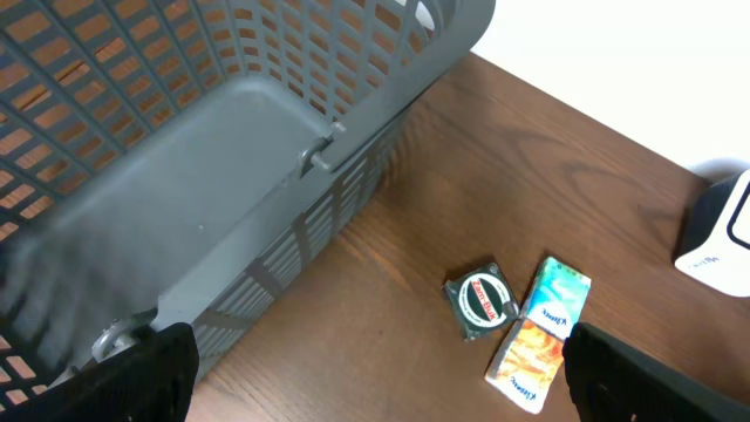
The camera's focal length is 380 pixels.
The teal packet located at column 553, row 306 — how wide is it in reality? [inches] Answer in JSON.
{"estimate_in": 2.1}

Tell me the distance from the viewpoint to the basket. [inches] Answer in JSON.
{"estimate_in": 17.7}

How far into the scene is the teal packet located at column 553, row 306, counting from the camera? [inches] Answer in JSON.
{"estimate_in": 15.6}

